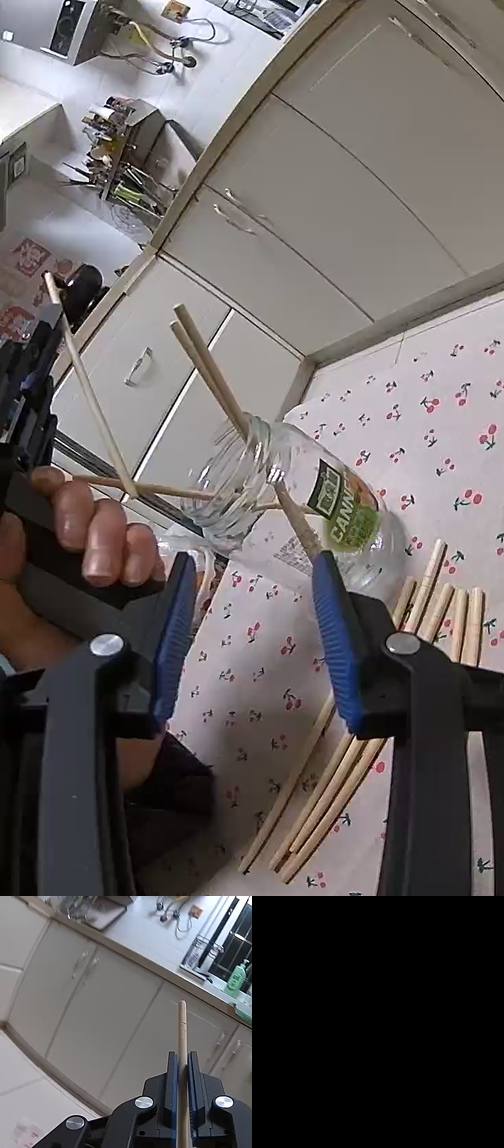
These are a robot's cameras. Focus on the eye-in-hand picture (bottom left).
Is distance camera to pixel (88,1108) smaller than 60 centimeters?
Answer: no
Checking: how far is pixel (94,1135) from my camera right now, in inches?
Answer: 2.9 inches
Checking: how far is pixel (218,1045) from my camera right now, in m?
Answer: 0.869 meters
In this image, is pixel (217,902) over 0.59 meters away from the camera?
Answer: yes
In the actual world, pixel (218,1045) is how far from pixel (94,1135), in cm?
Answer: 89.1 centimeters
